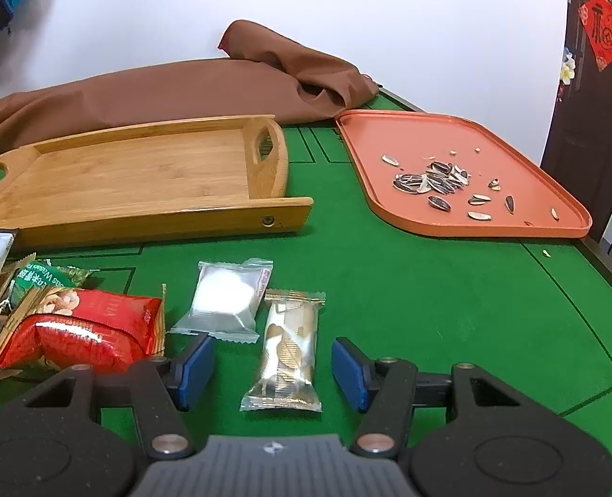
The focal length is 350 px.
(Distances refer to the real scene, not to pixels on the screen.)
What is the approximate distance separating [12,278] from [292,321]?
0.181 metres

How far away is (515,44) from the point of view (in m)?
0.902

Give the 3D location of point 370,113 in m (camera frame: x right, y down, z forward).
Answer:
(0.108, -0.221, 0.545)

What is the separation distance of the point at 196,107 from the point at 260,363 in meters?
0.418

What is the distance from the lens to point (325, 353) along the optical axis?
173mm

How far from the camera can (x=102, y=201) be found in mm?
271

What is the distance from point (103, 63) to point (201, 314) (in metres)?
1.018

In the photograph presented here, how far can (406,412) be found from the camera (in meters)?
0.069

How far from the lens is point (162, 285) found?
0.206 m

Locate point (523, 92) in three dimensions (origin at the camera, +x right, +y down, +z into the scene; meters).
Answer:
(0.799, -0.561, 1.007)

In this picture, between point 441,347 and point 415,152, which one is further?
point 415,152

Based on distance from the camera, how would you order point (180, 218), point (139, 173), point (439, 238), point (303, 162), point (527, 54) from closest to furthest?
point (180, 218) → point (439, 238) → point (139, 173) → point (303, 162) → point (527, 54)

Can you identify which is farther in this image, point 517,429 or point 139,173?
point 139,173

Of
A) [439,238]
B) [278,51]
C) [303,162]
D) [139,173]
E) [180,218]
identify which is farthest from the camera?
[278,51]

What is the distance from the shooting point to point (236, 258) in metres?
0.234

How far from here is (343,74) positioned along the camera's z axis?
53.9 centimetres

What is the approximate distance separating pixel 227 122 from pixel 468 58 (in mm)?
928

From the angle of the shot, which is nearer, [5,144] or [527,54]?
[5,144]

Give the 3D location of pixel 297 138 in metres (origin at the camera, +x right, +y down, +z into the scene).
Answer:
(-0.010, -0.145, 0.449)

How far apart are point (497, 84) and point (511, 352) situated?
1159 millimetres

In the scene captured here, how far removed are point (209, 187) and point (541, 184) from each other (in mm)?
382

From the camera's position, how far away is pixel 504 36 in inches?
34.84

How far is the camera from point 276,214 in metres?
0.243
